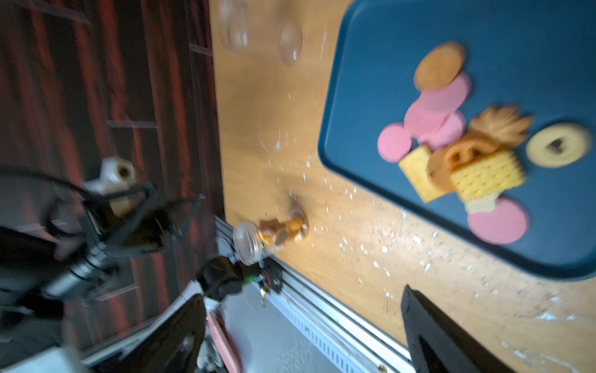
The sideways direction that takes the gripper toward the blue tray near (528, 42) is right.
best vertical move in the frame to get away from the blue tray near (528, 42): down
Side of the tan round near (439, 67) the gripper is on (as seen in the image): left
